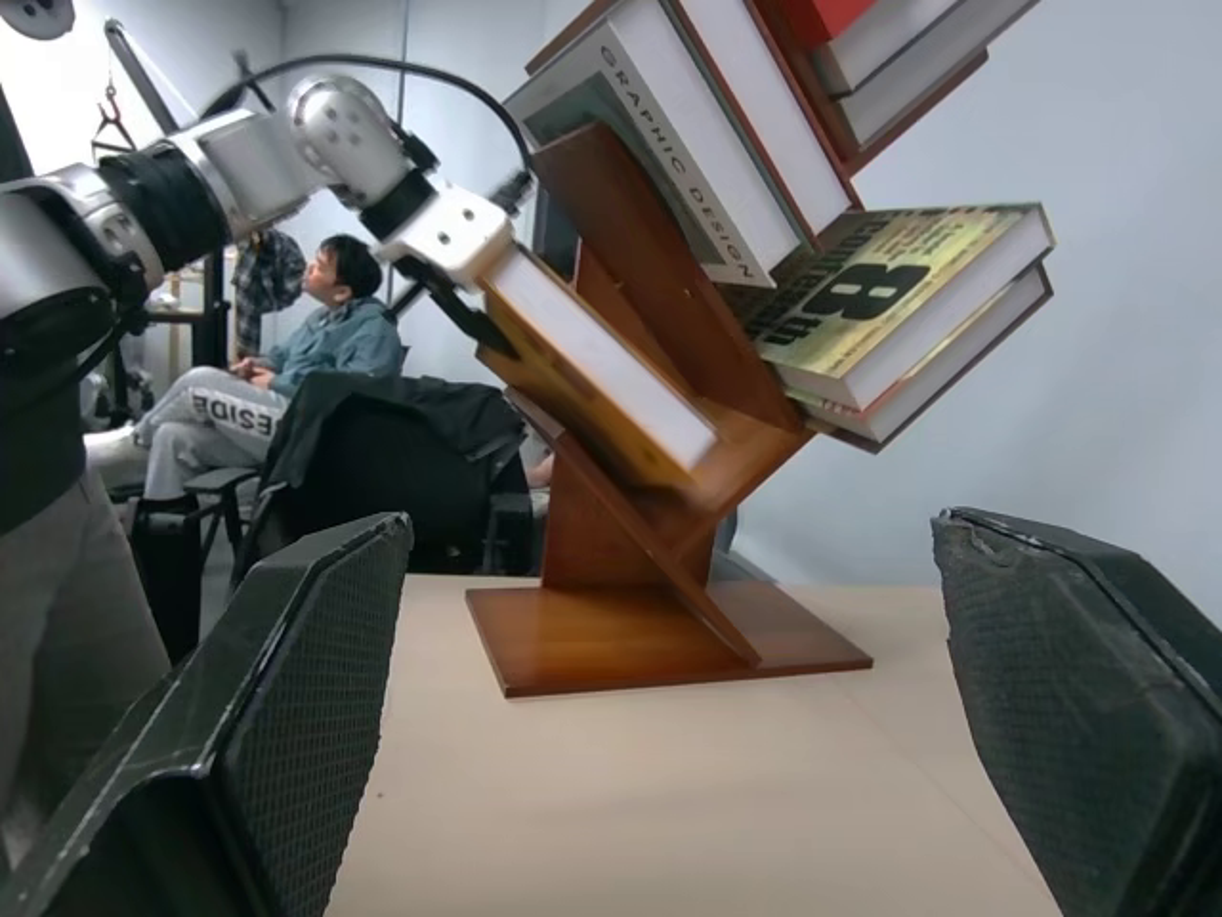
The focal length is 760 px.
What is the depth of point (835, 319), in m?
0.463
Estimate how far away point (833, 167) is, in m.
0.394
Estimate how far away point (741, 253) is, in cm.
39.8
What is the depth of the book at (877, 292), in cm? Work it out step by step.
True size ≈ 15.1 cm
Edge pixels: (780, 376), (977, 207)
Size in the image = √((977 - 780)² + (376 - 207)²) = 260 px
Distance from the camera = focal length · true size / size in the image = 760 · 15.1 / 260 = 44.1 cm
